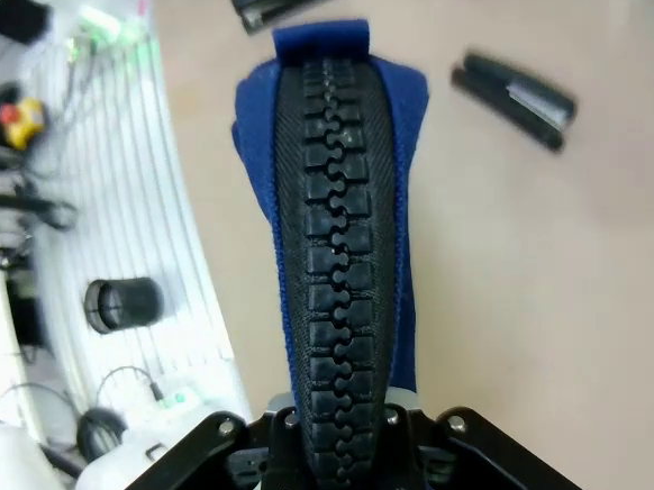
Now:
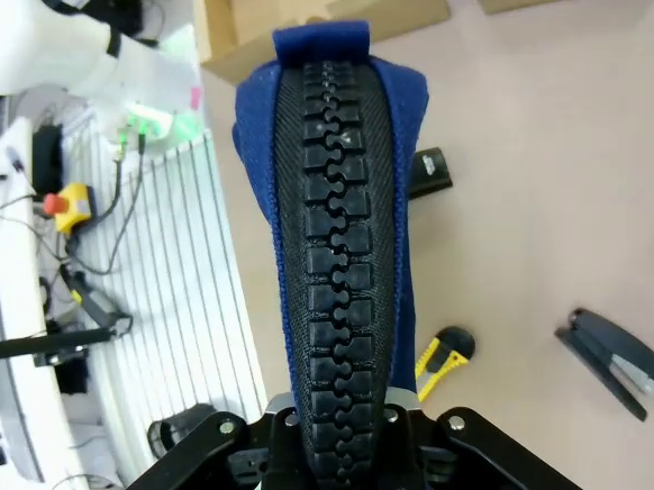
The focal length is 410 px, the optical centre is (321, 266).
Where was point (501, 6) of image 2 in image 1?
out of view
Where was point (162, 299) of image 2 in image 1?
[104, 182]
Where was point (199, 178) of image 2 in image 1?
[142, 68]
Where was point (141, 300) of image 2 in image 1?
[85, 189]
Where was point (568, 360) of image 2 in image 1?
[469, 106]
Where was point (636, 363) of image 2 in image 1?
[534, 92]
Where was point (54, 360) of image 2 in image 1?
[4, 262]
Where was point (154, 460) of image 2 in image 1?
[95, 355]
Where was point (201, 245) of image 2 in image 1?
[142, 123]
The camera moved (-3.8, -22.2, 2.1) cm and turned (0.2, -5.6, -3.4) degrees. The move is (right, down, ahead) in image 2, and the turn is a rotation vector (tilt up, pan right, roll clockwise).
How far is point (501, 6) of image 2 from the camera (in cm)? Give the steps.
Match in image 1: out of view, so can't triangulate
Depth by eye ≈ 31.9 cm
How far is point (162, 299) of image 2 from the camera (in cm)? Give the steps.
Match in image 1: (104, 182)
Lens distortion: too large to triangulate
Depth by eye ≈ 65.3 cm
